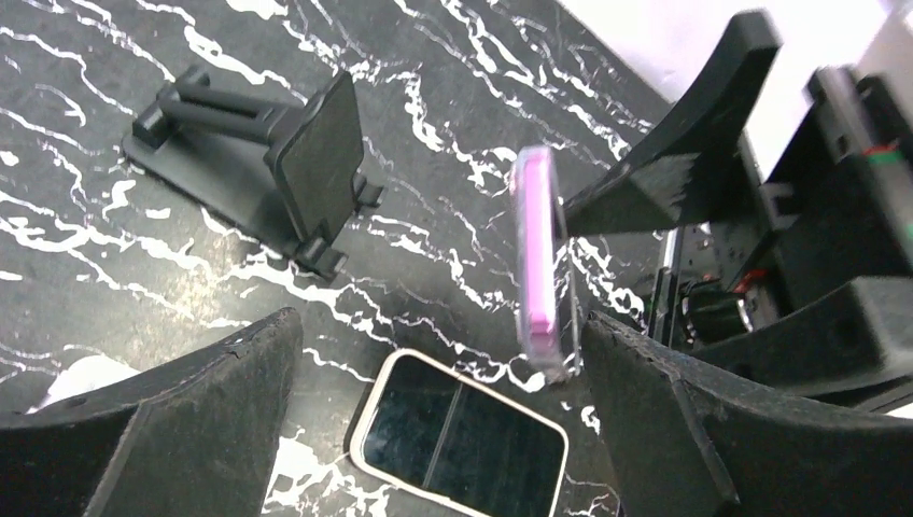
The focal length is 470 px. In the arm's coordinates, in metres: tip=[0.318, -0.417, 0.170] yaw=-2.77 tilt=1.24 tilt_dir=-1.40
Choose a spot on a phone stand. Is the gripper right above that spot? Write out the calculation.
Phone stand: at (192, 140)
Spot straight below the gripper: (316, 362)
Error right in the picture ≈ -0.085 m
Error up in the picture ≈ 0.119 m
Picture right, in the arm's axes = (cos(yaw), sin(yaw)) = (cos(-2.77), sin(-2.77)) = (-0.932, -0.363)
Picture up, in the arm's axes = (-sin(yaw), cos(yaw)) = (0.363, -0.932)
Move = error right × picture right + error up × picture up = -0.085 × (-0.932, -0.363) + 0.119 × (0.363, -0.932) = (0.122, -0.080) m
New position = tip + move = (0.318, -0.417) + (0.122, -0.080) = (0.440, -0.497) m
Distance to move = √(0.122² + (-0.080)²) = 0.146 m
Lined up (within 0.02 m)? 0.146 ≥ 0.02, so no
